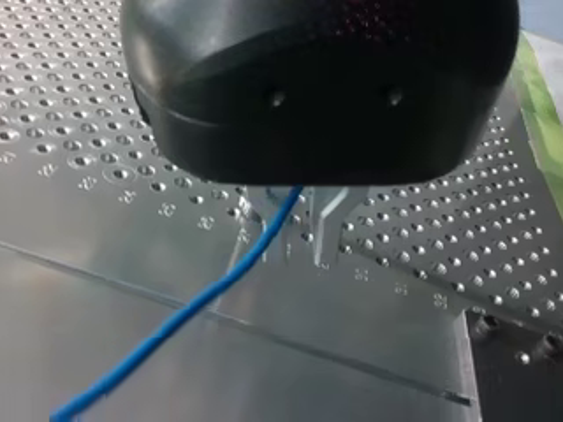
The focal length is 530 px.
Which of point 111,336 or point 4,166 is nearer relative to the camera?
point 111,336

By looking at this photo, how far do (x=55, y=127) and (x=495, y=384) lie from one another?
0.247 metres

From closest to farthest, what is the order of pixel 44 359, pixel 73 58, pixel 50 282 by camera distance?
pixel 44 359
pixel 50 282
pixel 73 58

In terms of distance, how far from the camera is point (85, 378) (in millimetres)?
177

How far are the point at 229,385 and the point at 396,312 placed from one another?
93 mm

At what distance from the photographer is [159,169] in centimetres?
28.0

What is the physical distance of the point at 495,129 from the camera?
45.3 centimetres

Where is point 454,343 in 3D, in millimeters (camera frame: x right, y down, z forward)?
(78, 60, 242)

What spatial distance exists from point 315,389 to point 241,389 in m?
0.029

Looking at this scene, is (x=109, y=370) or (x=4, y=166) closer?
(x=109, y=370)

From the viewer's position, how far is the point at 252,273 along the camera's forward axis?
239 millimetres

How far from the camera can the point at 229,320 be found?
21.4 cm

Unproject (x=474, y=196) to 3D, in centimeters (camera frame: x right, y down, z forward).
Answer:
(12.5, -1.0, 35.3)

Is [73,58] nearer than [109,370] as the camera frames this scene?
No

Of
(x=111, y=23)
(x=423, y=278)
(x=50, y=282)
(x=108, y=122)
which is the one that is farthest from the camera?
(x=111, y=23)

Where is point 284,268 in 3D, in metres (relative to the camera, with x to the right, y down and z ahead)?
(0.001, 0.027, 0.248)

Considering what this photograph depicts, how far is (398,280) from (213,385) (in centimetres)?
11.5

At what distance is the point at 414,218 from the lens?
31.2 centimetres

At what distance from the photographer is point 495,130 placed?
451mm

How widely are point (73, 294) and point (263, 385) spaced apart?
0.265 feet

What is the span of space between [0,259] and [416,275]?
191 mm

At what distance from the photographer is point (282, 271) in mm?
247

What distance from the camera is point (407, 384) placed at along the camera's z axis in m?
0.216
